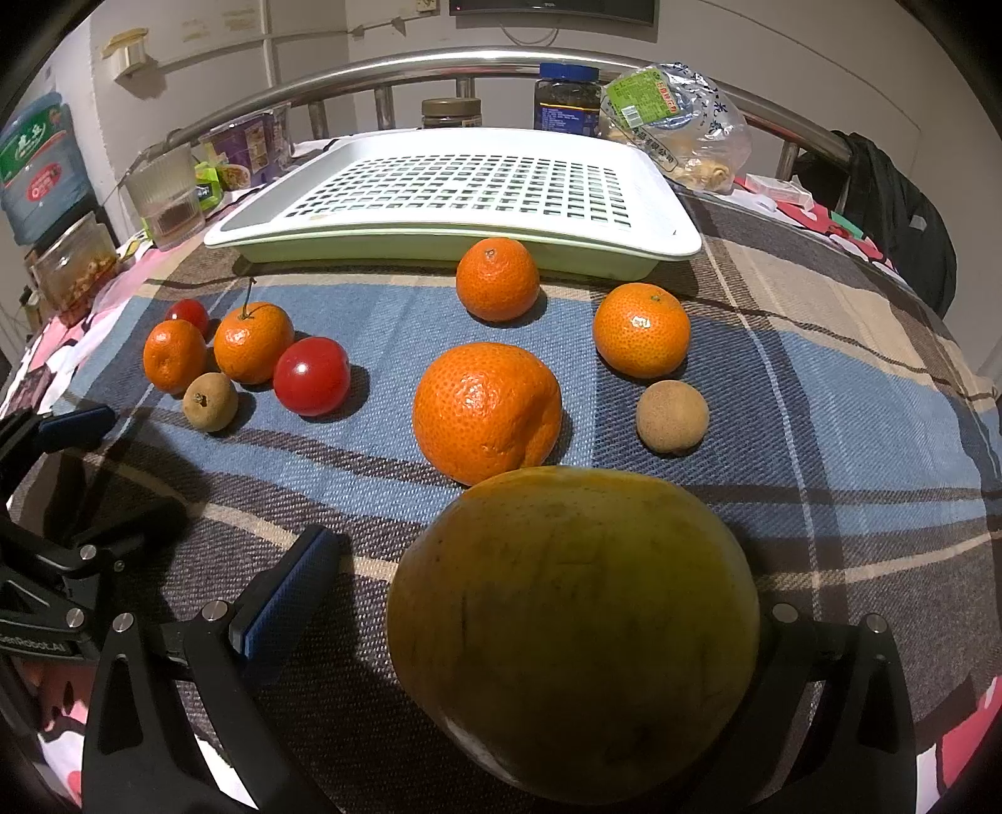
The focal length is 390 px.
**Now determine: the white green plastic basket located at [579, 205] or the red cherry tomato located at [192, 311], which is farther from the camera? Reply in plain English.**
The white green plastic basket is further away.

